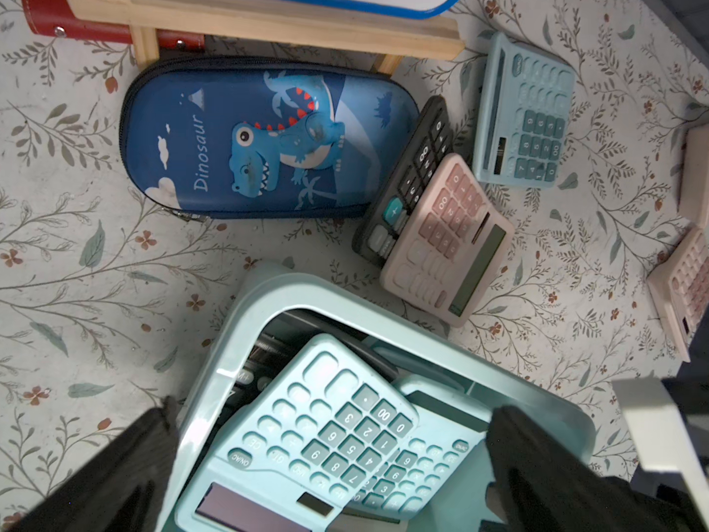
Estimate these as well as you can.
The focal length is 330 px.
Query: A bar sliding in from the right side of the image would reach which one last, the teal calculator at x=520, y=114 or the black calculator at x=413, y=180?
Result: the black calculator
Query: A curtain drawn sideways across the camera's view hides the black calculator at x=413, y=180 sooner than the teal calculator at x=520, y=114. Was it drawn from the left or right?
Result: left
